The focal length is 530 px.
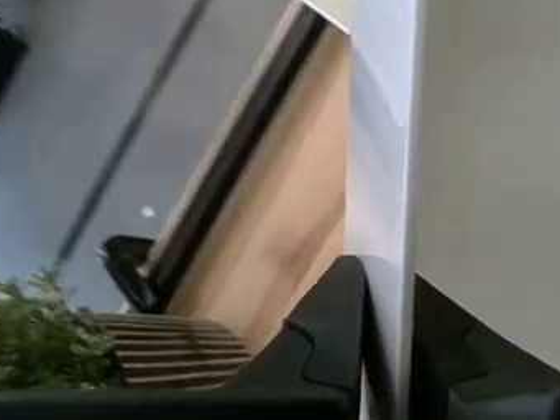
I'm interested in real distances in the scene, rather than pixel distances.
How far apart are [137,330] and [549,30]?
0.895 ft

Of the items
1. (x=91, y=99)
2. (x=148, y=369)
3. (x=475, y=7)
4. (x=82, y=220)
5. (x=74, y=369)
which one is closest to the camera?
(x=475, y=7)

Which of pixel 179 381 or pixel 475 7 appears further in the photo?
pixel 179 381

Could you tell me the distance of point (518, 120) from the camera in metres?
0.160

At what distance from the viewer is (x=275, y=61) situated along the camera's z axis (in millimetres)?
410

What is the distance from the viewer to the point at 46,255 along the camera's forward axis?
2159 millimetres

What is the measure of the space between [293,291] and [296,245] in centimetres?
3.2

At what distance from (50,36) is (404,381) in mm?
2788

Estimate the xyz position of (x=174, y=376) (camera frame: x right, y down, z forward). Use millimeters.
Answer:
(-60, 95, 313)

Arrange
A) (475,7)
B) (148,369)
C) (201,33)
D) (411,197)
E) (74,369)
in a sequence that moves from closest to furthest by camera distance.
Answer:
(411,197), (475,7), (74,369), (148,369), (201,33)

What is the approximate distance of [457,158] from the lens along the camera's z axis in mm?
156

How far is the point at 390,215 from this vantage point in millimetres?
84

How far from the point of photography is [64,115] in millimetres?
2295

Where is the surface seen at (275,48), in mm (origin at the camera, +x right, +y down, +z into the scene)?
(-3, -127, 412)

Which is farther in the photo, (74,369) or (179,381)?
(179,381)

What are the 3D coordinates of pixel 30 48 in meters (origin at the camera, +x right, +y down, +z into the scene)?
(-1.190, -0.777, 2.599)

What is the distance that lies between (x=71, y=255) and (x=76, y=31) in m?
1.016

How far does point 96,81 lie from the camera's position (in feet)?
7.284

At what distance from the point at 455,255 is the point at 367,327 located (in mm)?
77

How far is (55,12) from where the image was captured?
2.537 metres

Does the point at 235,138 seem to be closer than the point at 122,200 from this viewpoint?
Yes

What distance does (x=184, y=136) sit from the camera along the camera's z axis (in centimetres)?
183.5

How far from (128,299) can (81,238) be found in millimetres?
1733
